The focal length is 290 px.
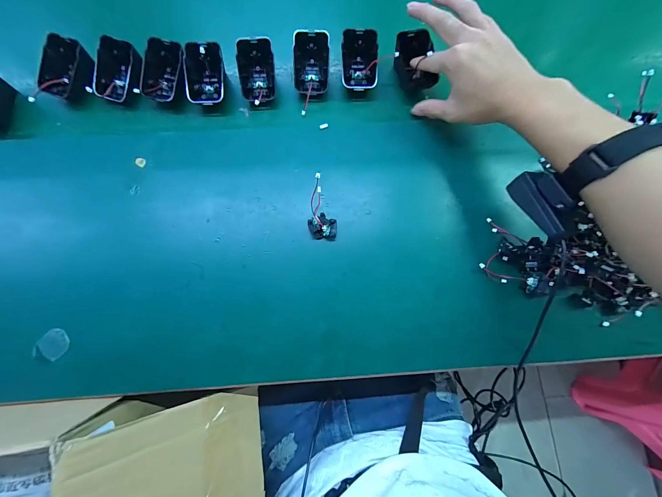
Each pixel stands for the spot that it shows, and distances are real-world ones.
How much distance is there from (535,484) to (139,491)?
1.169 m

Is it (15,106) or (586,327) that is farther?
(15,106)

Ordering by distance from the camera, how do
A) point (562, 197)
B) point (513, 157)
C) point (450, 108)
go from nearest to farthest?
point (562, 197) → point (450, 108) → point (513, 157)

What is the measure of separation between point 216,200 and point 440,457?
16.82 inches

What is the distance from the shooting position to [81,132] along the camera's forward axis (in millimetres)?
365

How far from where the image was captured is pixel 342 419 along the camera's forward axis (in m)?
0.385

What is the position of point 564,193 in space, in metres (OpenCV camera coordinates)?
(0.209, -0.050, 0.256)

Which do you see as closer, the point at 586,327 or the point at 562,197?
the point at 562,197

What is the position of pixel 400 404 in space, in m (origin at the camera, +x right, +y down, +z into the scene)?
(0.098, 0.219, 0.400)

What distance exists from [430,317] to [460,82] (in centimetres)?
25.0

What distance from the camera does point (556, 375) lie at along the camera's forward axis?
3.248 feet

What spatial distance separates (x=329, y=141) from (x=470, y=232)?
202 millimetres

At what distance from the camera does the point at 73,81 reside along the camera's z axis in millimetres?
350

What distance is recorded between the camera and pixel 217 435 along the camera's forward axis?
1.007 ft

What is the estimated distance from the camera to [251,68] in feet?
1.181

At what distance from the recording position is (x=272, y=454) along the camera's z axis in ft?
1.274

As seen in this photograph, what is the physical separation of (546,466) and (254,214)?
1.251 m

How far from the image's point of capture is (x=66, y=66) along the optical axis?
0.352 metres

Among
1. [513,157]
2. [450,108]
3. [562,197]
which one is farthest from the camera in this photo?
[513,157]

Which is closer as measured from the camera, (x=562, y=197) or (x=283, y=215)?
(x=562, y=197)

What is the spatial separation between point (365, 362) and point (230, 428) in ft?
0.552

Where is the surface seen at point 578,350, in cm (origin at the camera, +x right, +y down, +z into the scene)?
(27.9, 11.5, 32.2)

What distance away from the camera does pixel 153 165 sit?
0.345 m
